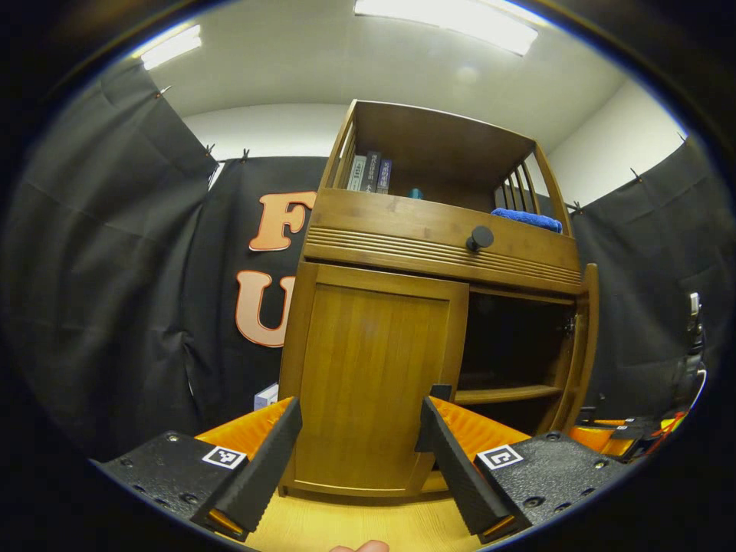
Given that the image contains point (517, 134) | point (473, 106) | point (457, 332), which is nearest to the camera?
point (457, 332)

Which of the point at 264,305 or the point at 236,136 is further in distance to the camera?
the point at 236,136

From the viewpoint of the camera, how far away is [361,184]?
632mm

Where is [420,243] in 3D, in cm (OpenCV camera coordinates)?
(8.7, -6.1, 39.6)

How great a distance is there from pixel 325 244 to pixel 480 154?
2.304 ft

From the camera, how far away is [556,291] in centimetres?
38.0

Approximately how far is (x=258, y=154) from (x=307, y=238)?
1.15 m

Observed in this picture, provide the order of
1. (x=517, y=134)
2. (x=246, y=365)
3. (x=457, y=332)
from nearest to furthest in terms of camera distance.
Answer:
(x=457, y=332)
(x=517, y=134)
(x=246, y=365)

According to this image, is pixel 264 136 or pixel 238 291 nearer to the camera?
pixel 238 291

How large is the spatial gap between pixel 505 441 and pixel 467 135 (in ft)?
2.86

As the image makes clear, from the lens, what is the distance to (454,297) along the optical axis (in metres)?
0.38

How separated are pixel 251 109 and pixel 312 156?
6.494 ft

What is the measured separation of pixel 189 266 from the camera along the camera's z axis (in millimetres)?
840

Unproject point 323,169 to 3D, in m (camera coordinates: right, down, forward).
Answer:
(-0.211, -0.580, 1.057)

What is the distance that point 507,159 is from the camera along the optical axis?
0.68 metres

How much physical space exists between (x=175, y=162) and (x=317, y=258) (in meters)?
1.03

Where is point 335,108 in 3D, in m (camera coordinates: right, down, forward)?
(-0.315, -1.903, 1.901)

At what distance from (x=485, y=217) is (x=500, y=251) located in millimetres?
80

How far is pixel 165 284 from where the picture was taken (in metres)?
0.72

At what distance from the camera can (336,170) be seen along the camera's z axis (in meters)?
0.52

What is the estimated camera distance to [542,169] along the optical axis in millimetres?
544

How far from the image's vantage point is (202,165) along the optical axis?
939 millimetres

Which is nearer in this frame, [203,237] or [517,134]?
[517,134]
